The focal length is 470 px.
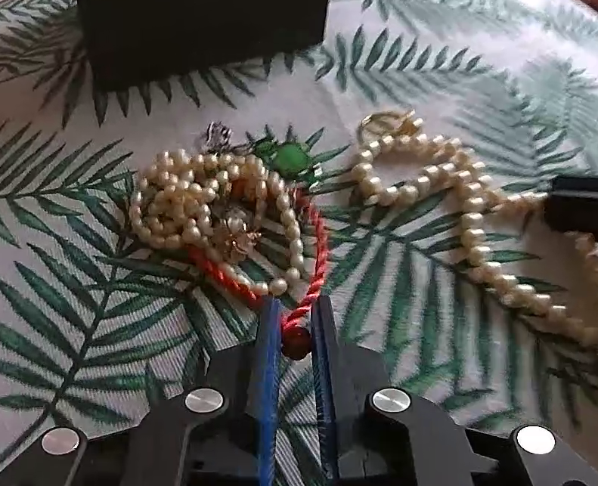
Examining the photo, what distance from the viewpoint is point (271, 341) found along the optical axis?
4.06 inches

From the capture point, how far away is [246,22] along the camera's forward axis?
0.209m

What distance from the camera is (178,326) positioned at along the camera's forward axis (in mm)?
142

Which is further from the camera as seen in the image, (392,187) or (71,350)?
(392,187)

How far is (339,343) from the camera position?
0.333ft

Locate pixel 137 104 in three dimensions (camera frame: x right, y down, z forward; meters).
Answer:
(-0.076, -0.064, 0.202)

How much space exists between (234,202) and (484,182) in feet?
0.335

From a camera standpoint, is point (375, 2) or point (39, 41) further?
point (375, 2)

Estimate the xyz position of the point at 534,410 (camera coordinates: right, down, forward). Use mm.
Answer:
(76, 57, 132)

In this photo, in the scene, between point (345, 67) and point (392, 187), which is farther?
point (345, 67)

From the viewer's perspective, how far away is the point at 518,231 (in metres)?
0.175

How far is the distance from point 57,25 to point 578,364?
1.087 feet

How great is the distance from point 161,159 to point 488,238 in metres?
0.130

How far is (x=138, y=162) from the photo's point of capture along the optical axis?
18.1 cm

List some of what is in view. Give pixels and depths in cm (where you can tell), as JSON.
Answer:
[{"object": "small pearl string", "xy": [177, 202]}, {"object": "red cord bracelet", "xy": [323, 245]}, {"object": "green pendant", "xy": [290, 157], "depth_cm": 18.0}]

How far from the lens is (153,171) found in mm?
167

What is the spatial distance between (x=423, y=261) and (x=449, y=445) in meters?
0.100

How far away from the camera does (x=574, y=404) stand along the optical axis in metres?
0.132
